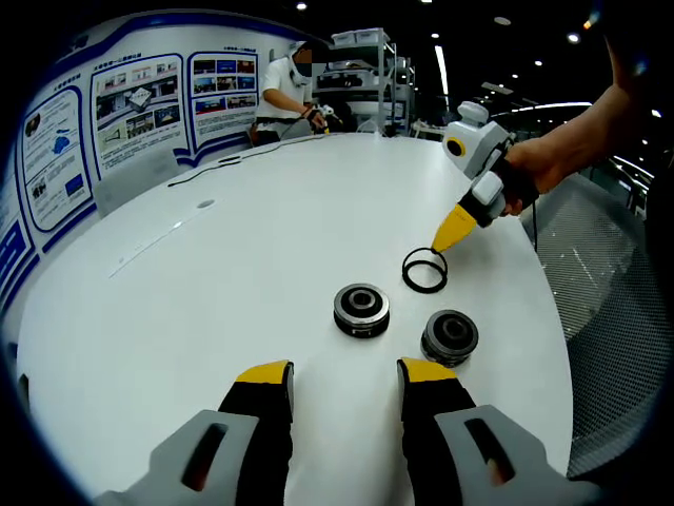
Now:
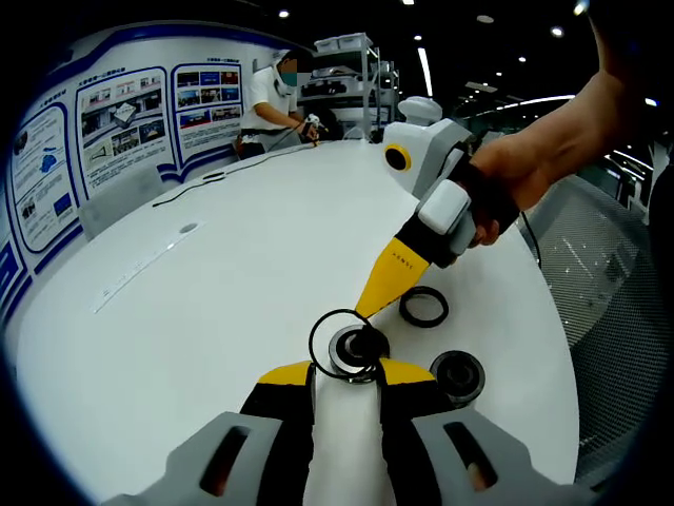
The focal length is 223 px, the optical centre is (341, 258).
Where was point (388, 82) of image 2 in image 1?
[404, 78]
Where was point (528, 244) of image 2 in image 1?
[528, 234]
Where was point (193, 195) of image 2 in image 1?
[208, 177]
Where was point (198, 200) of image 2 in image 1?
[213, 182]
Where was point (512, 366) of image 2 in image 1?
[506, 335]
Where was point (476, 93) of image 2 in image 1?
[492, 94]
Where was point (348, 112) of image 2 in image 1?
[363, 105]
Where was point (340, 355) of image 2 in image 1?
[344, 307]
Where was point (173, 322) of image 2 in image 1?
[189, 281]
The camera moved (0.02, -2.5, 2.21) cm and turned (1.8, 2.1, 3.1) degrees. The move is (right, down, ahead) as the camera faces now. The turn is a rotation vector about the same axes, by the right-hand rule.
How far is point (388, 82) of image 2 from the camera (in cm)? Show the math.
Match in image 1: (404, 78)
Lens distortion: too large to triangulate
Depth: about 250.6 cm
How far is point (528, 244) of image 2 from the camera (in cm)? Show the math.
Match in image 1: (528, 234)
Lens distortion: too large to triangulate
Depth: about 27.7 cm
